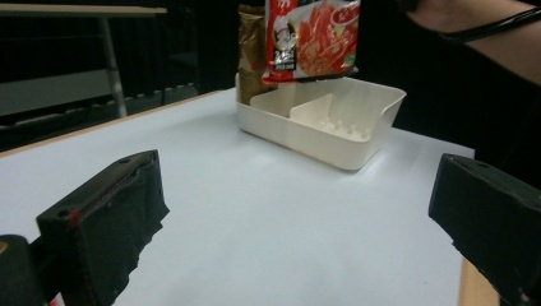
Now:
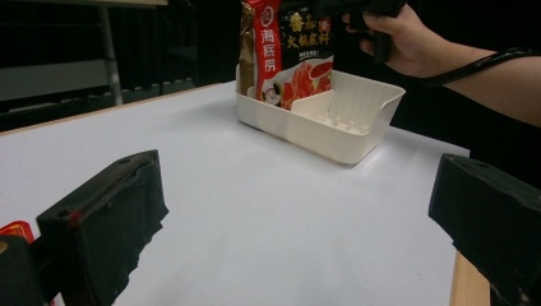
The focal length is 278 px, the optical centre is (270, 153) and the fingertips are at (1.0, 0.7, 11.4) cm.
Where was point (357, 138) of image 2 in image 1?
[359, 144]
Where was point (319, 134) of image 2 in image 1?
[320, 141]
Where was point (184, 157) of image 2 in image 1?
[187, 168]
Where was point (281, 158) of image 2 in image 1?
[283, 166]
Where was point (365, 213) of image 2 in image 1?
[369, 220]
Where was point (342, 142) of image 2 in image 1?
[343, 148]
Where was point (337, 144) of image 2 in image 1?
[338, 151]
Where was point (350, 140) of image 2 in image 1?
[351, 147]
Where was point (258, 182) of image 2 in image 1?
[261, 192]
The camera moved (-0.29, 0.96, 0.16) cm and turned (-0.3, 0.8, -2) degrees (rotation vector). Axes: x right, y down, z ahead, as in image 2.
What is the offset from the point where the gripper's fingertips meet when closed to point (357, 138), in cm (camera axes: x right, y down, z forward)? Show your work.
In image 1: (359, 144)
Lens distortion: small
Without the rotation = (359, 144) rotated by (0.3, -0.8, 2) degrees = (355, 146)
Disparity in y = 146 - 138 = 8 px, too small to triangulate
Depth by eye ≈ 34.3 cm
Right of the camera = (x - centre x) × depth / focal length = (357 - 270) × 34.3 / 278 = 10.7 cm
Down from the camera = (y - centre y) × depth / focal length = (138 - 153) × 34.3 / 278 = -1.9 cm
From the fingertips = (right, down, depth) - fingertips = (10.7, -1.9, 34.3) - (1.0, 0.7, 11.4) = (9.7, -2.6, 22.9) cm
Between the fingers? no
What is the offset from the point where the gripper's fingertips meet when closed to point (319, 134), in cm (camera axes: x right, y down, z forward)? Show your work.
In image 1: (320, 141)
Lens distortion: small
Without the rotation = (320, 141) rotated by (0.3, -0.8, 2) degrees = (316, 141)
Disparity in y = 141 - 134 = 7 px, too small to triangulate
Depth by eye ≈ 36.9 cm
Right of the camera = (x - centre x) × depth / focal length = (319 - 270) × 36.9 / 278 = 6.5 cm
Down from the camera = (y - centre y) × depth / focal length = (134 - 153) × 36.9 / 278 = -2.5 cm
From the fingertips = (right, down, depth) - fingertips = (6.5, -2.5, 36.9) - (1.0, 0.7, 11.4) = (5.5, -3.2, 25.5) cm
Between the fingers? no
